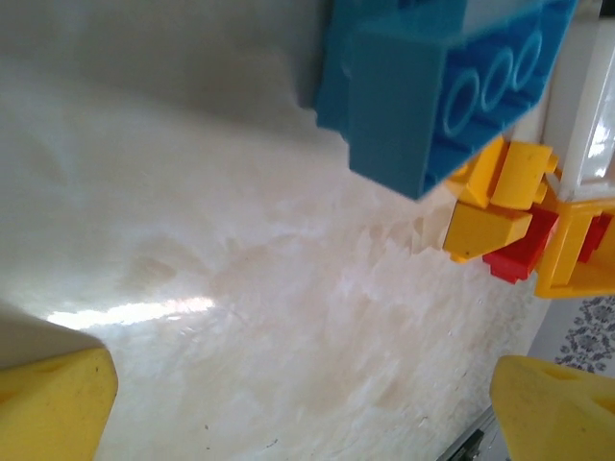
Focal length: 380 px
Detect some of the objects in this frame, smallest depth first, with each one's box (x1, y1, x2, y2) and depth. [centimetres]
1. blue toy brick: [316, 0, 576, 199]; 6.6 cm
2. yellow toy brick: [447, 136, 507, 208]; 17.6 cm
3. yellow toy brick: [490, 141, 557, 210]; 18.4 cm
4. yellow toy brick: [444, 202, 531, 262]; 20.5 cm
5. red toy brick: [482, 206, 558, 284]; 25.6 cm
6. yellow toy brick: [535, 190, 615, 298]; 32.5 cm
7. red toy brick: [578, 214, 613, 263]; 32.7 cm

